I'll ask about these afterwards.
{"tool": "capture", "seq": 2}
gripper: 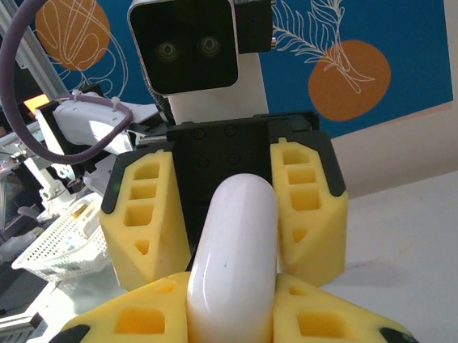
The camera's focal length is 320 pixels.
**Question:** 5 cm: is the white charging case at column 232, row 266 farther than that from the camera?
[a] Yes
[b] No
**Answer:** [a] Yes

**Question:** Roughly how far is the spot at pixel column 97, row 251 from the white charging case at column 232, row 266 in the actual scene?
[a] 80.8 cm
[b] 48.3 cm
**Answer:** [a] 80.8 cm

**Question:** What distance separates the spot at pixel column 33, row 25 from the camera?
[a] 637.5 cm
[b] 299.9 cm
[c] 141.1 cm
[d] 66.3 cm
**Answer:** [d] 66.3 cm

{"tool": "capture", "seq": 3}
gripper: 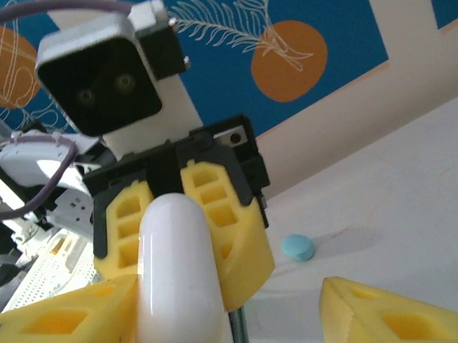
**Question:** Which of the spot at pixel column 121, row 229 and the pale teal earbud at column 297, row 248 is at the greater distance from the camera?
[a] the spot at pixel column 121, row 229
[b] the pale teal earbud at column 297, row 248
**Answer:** [b] the pale teal earbud at column 297, row 248

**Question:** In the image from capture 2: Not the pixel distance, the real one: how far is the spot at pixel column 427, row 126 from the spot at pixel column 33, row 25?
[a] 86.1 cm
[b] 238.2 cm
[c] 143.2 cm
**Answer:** [a] 86.1 cm

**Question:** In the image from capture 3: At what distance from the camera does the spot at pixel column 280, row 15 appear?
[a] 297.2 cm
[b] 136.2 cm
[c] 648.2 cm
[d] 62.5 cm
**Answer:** [d] 62.5 cm

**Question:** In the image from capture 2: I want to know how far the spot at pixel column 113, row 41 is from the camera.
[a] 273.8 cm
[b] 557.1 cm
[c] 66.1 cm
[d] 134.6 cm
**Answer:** [c] 66.1 cm

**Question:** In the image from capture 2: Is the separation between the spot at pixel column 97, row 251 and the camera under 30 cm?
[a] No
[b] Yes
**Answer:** [a] No

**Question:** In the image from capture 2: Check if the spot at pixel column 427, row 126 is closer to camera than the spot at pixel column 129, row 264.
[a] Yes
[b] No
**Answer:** [b] No

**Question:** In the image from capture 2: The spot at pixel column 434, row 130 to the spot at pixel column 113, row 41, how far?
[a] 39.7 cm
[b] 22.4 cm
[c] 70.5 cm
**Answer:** [c] 70.5 cm

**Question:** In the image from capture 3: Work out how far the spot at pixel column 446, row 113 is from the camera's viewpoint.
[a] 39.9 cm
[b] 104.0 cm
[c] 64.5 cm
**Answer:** [c] 64.5 cm

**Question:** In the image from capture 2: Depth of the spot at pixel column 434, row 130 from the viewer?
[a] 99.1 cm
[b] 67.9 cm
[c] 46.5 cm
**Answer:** [b] 67.9 cm

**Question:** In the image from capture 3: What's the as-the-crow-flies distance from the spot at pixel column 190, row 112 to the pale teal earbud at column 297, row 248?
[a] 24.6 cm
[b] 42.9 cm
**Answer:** [b] 42.9 cm

